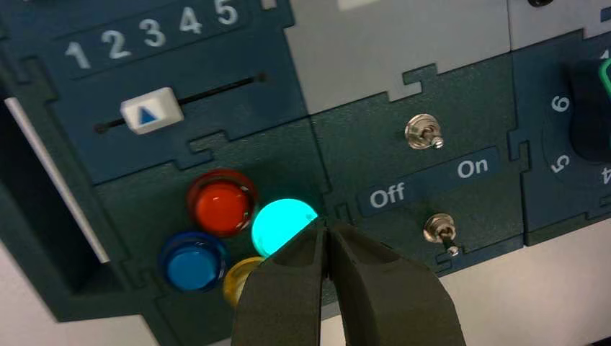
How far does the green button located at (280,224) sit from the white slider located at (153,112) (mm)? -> It's about 72 mm.
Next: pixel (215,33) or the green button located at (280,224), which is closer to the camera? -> Pixel (215,33) sits closer.
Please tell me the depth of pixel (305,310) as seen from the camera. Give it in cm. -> Somewhere near 7.0 cm.
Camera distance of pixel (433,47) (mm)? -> Roughly 138 mm.
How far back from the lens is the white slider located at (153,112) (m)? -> 0.115 m or so.
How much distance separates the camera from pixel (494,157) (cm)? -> I'd estimate 15.8 cm.
